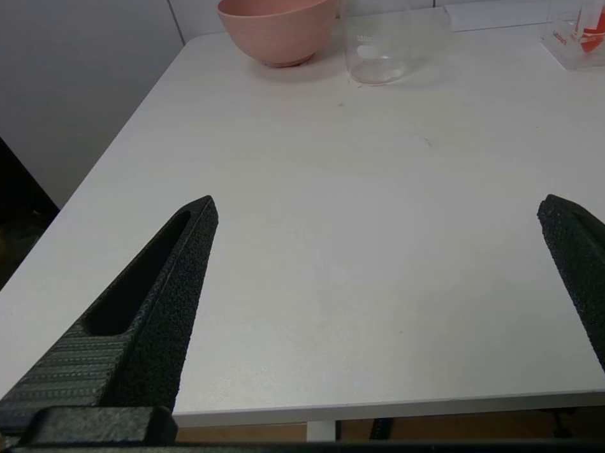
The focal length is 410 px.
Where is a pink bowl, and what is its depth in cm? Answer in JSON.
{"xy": [280, 25], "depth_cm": 45.6}
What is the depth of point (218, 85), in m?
0.488
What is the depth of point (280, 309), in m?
0.258
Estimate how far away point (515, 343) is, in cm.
22.4
